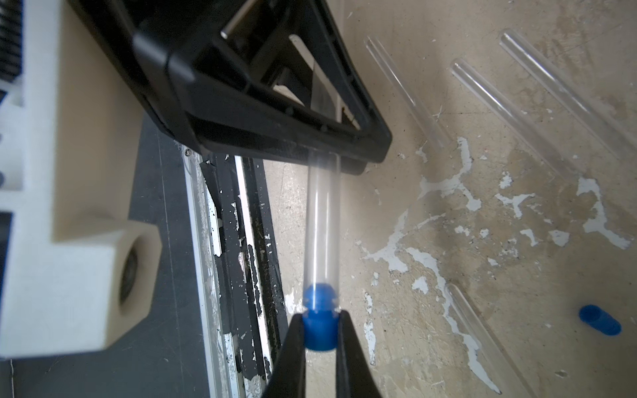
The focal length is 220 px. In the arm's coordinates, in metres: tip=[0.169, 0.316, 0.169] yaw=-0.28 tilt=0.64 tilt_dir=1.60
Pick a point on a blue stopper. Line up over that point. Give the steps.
Blue stopper: at (320, 323)
Going straight down, the gripper lands at: (318, 325)
Gap right in the image ≈ 0.004 m
Gap up in the image ≈ 0.005 m
Image right, in the arm's axes = (cos(yaw), sin(yaw)) = (cos(-0.28), sin(-0.28)) = (0.961, -0.276)
Image up, in the arm's axes = (-sin(yaw), cos(yaw)) = (0.276, 0.961)
Move = gap right * image right + gap up * image up = 0.004 * (0.961, -0.276) + 0.005 * (0.276, 0.961) = (0.005, 0.004) m
Target = tip + move = (0.169, 0.316) + (0.005, 0.004) = (0.174, 0.320) m
Distance to move = sqrt(0.005^2 + 0.004^2) = 0.006 m
Lined up to begin with (within 0.02 m)? 0.006 < 0.02, so yes
